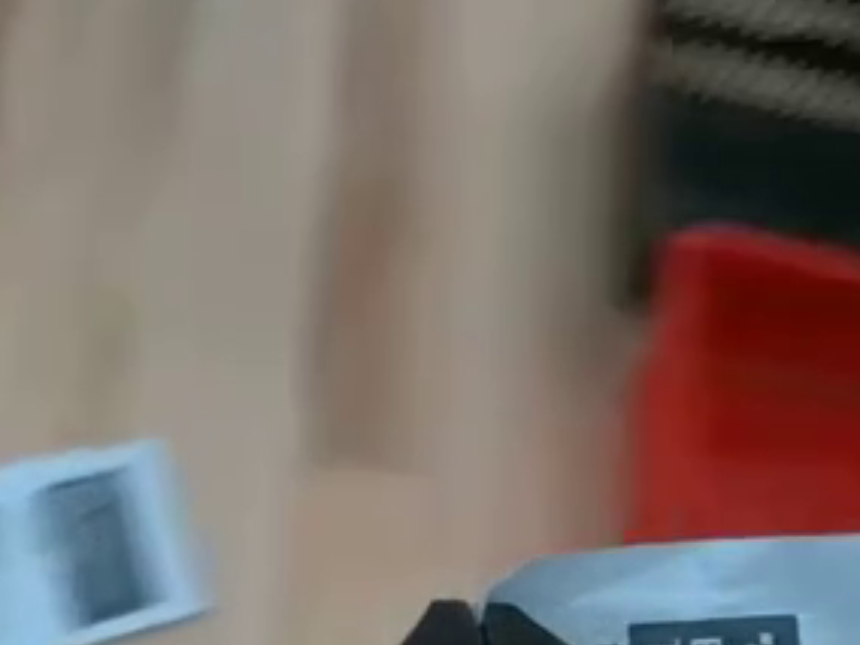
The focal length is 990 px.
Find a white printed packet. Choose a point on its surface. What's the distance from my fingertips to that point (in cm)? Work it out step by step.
Where the fingertips would meet: at (479, 641), depth ≈ 10.9 cm
White printed packet: at (62, 555), depth ≈ 24.0 cm
Forward = object depth − fingertip depth = 24.0 − 10.9 = 13.1 cm
Right of the fingertips ≈ -8.9 cm
Down from the fingertips ≈ 0.2 cm
Total distance = √(forward² + right² + down²) = √(13.1² + (-8.9)² + 0.2²) = 15.8 cm
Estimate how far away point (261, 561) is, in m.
0.250
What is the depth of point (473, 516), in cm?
26.6
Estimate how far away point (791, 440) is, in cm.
29.2
